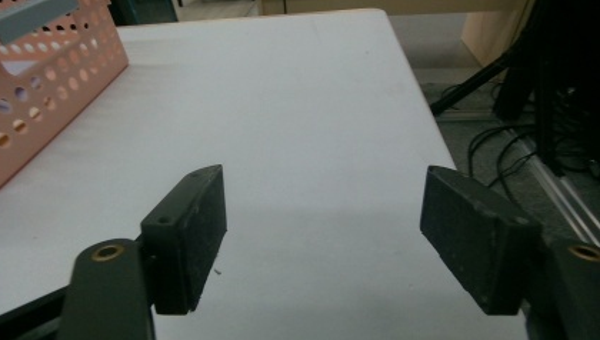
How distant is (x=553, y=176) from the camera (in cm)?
97.6

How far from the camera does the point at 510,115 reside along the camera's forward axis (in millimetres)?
1235

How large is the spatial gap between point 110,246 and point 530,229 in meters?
0.088

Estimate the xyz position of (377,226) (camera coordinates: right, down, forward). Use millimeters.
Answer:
(37, 27, 147)

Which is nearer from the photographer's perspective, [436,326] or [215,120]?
[436,326]

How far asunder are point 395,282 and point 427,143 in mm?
96

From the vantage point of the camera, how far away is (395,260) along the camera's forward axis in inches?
5.25

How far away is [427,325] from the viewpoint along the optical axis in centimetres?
11.3

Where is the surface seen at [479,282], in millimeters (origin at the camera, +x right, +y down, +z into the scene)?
(42, 26, 73)

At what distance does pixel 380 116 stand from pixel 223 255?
0.453 feet

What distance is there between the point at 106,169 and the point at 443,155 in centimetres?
21.0

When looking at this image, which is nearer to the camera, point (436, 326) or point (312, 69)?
point (436, 326)

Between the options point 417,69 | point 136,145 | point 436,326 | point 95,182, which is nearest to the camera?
point 436,326

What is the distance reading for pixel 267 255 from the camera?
5.59 inches

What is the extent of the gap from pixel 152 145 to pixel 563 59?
4.294 feet

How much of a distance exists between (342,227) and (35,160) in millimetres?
218

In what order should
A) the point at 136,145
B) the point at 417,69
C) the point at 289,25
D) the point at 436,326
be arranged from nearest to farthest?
the point at 436,326
the point at 136,145
the point at 289,25
the point at 417,69

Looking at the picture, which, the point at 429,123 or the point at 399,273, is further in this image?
the point at 429,123

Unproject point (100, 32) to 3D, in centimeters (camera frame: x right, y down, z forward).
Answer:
(-17.9, -12.4, 27.6)

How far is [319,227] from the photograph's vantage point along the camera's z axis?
0.150 meters

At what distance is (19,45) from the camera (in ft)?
1.047

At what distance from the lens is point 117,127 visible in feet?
0.776

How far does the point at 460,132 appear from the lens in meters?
1.226
